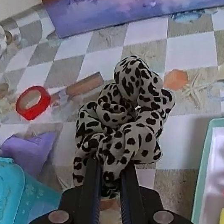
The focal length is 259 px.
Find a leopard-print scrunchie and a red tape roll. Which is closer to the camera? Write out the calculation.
Leopard-print scrunchie: pixel (123, 113), depth ≈ 14.0 cm
Red tape roll: pixel (34, 101), depth ≈ 37.8 cm
Compare the depths: 14.0 < 37.8
Closer: leopard-print scrunchie
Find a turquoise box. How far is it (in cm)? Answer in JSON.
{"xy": [1, 198], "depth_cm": 20.0}
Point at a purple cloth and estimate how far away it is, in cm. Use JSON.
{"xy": [28, 144], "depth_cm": 30.9}
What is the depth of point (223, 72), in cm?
27.5
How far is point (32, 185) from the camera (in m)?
0.222
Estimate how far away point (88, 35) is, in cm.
43.7
